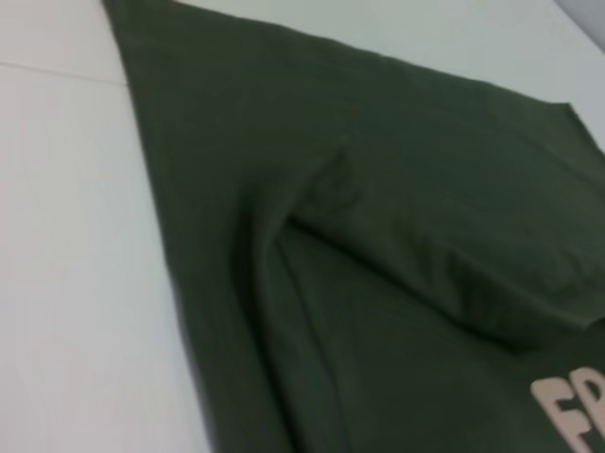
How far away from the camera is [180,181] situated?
29.6 centimetres

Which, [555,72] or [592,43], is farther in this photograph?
[592,43]

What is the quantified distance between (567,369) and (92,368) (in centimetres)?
26.8

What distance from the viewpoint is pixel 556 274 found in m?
0.407

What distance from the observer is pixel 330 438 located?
23.2 centimetres

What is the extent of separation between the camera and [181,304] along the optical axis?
248mm

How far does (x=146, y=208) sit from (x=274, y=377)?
10.2 centimetres

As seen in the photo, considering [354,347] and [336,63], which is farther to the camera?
[336,63]

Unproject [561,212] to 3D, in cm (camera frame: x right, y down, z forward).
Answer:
(21.7, -1.5, 47.7)

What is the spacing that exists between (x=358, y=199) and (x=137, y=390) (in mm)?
188

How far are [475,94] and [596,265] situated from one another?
0.211 metres

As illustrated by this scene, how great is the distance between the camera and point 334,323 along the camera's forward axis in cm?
27.7

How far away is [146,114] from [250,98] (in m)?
0.081

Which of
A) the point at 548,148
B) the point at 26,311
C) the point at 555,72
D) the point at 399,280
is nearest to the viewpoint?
the point at 26,311

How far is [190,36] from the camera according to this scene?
394 mm

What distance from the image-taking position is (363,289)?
0.994 ft

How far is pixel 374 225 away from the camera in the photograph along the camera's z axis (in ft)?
1.130

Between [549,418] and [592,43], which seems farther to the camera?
[592,43]

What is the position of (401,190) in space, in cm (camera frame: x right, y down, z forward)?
(7.1, -2.7, 38.8)

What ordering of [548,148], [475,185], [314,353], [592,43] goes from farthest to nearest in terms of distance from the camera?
[592,43], [548,148], [475,185], [314,353]

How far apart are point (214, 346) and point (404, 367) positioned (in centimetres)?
9.9

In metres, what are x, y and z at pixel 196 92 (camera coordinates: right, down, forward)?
(-0.061, -0.085, 0.354)

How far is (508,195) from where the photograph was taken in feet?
1.493
